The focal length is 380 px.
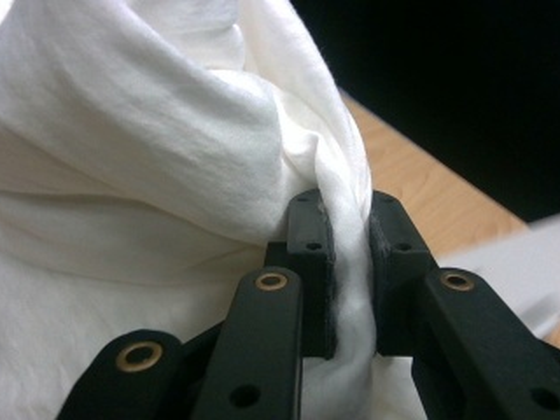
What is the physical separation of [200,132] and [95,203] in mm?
41

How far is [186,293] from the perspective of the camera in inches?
5.05

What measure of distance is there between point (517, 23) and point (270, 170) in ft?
3.112

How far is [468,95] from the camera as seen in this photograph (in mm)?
919

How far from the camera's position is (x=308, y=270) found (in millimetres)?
77

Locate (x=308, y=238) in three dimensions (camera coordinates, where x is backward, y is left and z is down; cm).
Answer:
(-8.2, -0.6, 0.6)

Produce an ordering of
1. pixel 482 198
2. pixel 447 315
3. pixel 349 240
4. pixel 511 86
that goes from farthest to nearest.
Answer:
pixel 511 86, pixel 482 198, pixel 349 240, pixel 447 315

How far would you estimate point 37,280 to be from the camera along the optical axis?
0.136 m

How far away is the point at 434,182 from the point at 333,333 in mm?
425

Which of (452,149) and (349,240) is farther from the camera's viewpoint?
(452,149)

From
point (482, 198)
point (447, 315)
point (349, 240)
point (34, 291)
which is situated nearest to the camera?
point (447, 315)

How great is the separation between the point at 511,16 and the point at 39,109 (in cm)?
98.3

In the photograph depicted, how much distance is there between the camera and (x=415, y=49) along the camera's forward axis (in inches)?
39.10

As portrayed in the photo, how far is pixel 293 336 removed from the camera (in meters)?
0.058

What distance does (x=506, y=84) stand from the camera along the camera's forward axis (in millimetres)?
841

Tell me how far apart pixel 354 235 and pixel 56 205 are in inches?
3.30

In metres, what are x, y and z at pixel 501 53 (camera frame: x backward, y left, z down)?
(-0.830, -0.507, -0.359)

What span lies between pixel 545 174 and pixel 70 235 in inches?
38.94

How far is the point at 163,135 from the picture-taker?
9.2cm

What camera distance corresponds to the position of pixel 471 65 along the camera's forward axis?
2.921 ft

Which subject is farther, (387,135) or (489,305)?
(387,135)

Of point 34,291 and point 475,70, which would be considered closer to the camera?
point 34,291

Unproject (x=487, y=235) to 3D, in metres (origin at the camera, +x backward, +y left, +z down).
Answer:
(-0.411, -0.233, 0.029)
